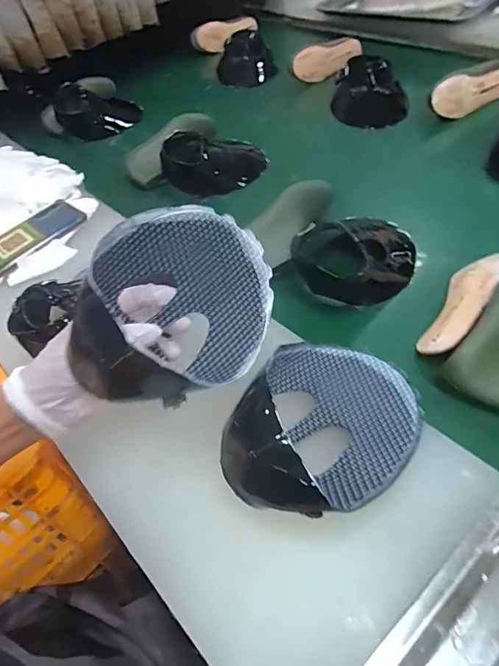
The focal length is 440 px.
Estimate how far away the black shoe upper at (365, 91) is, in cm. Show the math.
Edges: (330, 103), (409, 103)
Actual size ≈ 14.5 cm
Size in the image = 409 − 330 = 79 px
Distance from the camera = focal length × actual size ÷ size in the image = 440 × 14.5 ÷ 79 = 80.8 cm
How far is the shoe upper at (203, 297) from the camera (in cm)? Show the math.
Edges: (75, 306), (272, 306)
Actual size ≈ 15.4 cm
Size in the image = 272 − 75 = 197 px
Distance from the camera = focal length × actual size ÷ size in the image = 440 × 15.4 ÷ 197 = 34.4 cm
